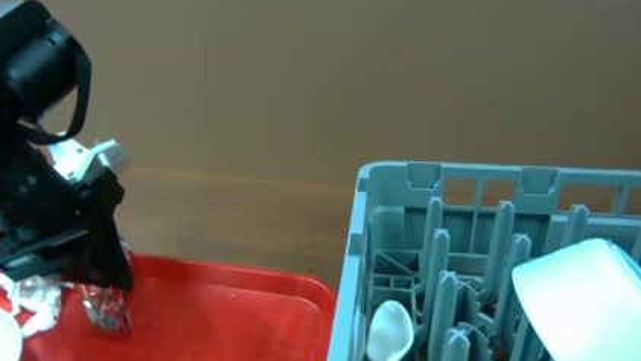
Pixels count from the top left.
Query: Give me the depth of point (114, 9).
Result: 642 mm
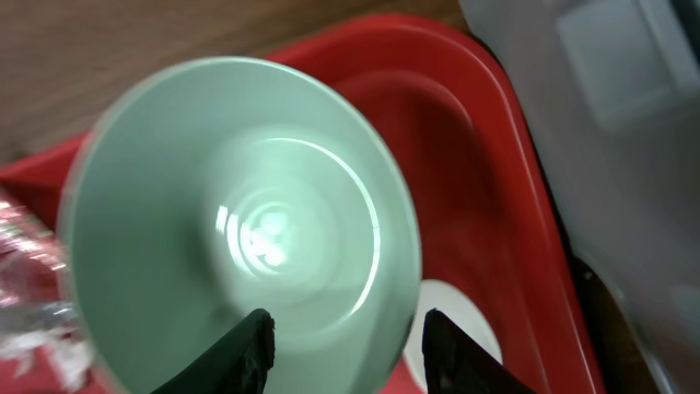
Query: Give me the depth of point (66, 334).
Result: 175 mm
